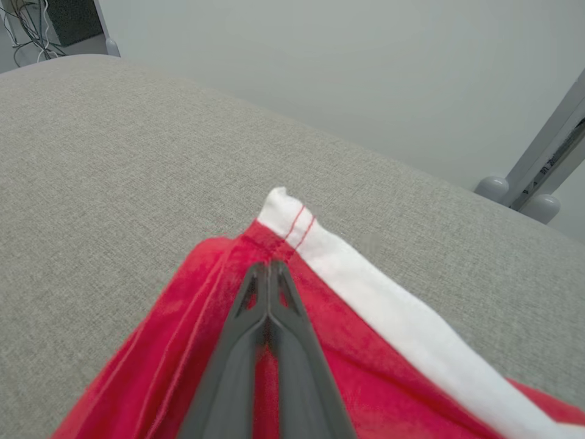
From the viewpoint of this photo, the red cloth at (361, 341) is 12.7 cm away.
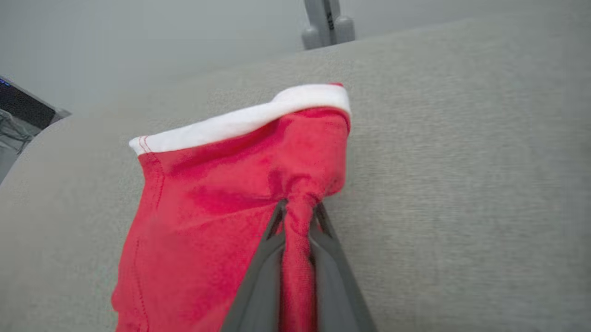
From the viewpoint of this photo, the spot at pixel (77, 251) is 23.4 cm away.
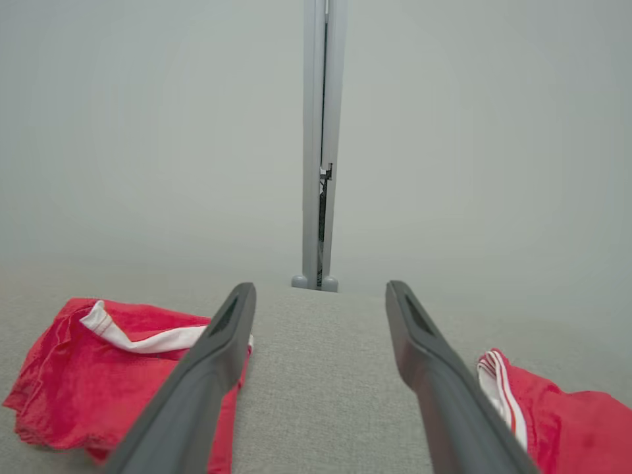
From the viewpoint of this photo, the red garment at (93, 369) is 23.4 cm away.
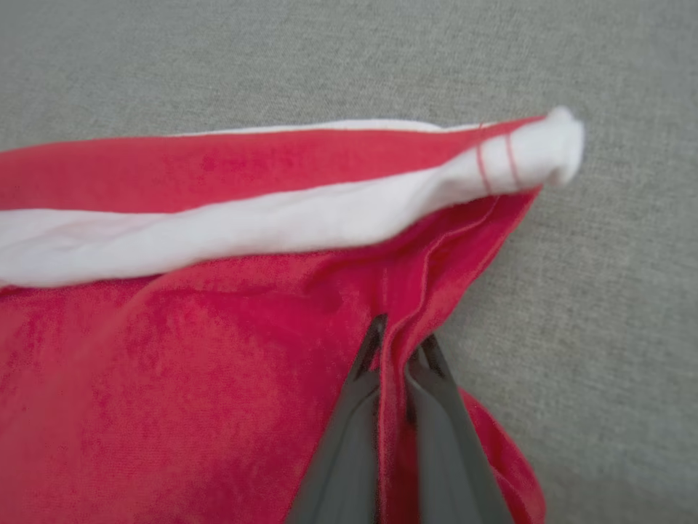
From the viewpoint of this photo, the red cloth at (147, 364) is 11.6 cm away.
